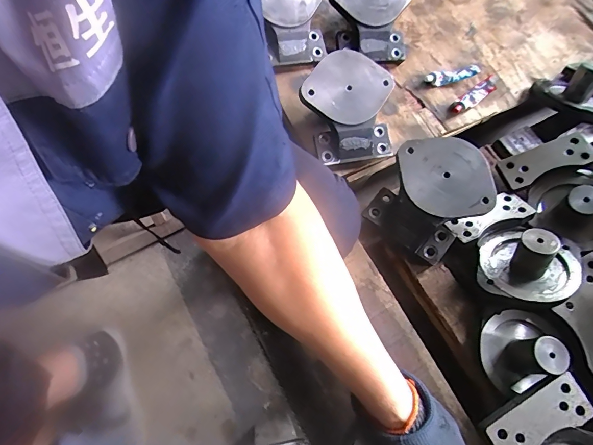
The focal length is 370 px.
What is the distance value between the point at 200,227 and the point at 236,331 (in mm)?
499

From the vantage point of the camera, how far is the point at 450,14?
785mm

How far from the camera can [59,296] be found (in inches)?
27.25

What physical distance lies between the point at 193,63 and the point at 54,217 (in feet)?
0.379

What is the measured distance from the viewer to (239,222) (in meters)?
0.236

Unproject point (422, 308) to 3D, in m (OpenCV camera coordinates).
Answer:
(0.208, 0.141, 0.604)

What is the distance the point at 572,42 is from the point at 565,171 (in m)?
0.299

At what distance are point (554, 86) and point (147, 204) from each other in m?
0.726

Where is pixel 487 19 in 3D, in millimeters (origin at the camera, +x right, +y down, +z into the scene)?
(394, -419, 758)

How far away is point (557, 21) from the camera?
0.721 metres

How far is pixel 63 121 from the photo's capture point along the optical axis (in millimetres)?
170

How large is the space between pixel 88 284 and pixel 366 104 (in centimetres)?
62.8

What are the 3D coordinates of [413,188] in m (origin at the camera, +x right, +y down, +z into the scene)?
(0.187, -0.054, 0.589)

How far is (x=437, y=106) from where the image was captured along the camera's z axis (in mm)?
738

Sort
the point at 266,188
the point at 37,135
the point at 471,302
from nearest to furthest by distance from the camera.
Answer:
the point at 37,135, the point at 266,188, the point at 471,302

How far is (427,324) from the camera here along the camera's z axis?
23.80 inches

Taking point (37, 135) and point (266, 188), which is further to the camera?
point (266, 188)

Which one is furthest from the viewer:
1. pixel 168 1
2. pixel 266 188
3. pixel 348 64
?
pixel 348 64

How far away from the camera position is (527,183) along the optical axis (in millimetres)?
609

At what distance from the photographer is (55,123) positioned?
17.1 centimetres

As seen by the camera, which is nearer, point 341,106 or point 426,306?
point 426,306

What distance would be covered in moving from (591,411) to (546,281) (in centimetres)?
17.0

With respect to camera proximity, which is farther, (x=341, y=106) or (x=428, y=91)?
(x=428, y=91)
